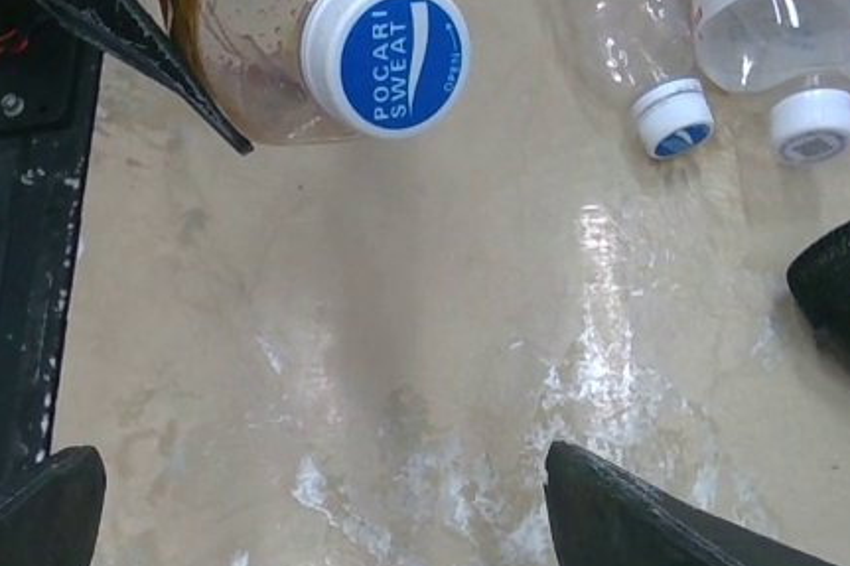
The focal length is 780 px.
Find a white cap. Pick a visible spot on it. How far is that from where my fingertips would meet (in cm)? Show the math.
Where the fingertips would meet: pixel (319, 464), depth ~ 14.9 cm
White cap: pixel (383, 54), depth ~ 14.2 cm
Ahead = object depth - fingertip depth = 14.2 - 14.9 = -0.7 cm
Right of the fingertips ~ 1.2 cm
Down from the fingertips ~ -7.6 cm
Total distance = sqrt(ahead**2 + right**2 + down**2) = sqrt((-0.7)**2 + 1.2**2 + (-7.6)**2) = 7.7 cm
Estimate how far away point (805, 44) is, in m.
0.328
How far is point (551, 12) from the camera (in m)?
0.408
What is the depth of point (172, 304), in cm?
40.9
